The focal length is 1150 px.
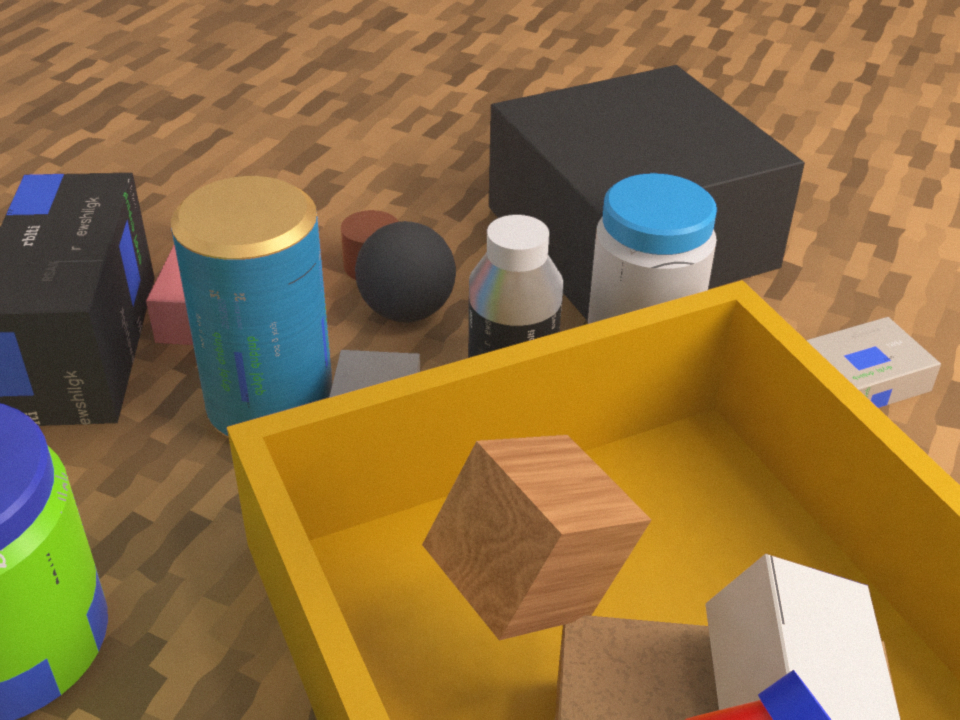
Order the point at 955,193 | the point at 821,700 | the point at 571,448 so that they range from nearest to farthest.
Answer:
the point at 821,700 < the point at 571,448 < the point at 955,193

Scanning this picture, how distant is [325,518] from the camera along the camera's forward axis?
0.525m

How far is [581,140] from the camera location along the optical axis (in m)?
0.670

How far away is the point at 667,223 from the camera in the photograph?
561 millimetres

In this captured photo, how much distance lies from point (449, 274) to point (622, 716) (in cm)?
29.4

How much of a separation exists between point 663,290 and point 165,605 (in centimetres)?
28.0

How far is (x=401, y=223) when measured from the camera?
2.089ft

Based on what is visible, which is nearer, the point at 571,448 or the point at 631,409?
the point at 571,448

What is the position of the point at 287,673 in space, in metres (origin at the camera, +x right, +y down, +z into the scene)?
(-0.080, 0.131, 0.478)

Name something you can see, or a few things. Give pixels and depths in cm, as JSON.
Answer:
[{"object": "block", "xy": [533, 533], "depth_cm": 39.9}, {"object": "can", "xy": [253, 297], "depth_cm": 51.7}]

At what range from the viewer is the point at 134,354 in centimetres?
63.1

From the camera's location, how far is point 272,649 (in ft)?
1.599

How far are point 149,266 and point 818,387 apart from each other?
38.7 centimetres

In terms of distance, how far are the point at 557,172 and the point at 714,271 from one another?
0.374 ft

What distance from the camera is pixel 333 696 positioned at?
399 millimetres

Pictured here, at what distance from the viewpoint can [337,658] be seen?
15.57 inches

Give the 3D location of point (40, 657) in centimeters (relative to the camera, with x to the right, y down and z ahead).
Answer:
(-17.0, 11.5, 44.3)

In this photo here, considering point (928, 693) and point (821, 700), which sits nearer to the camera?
point (821, 700)
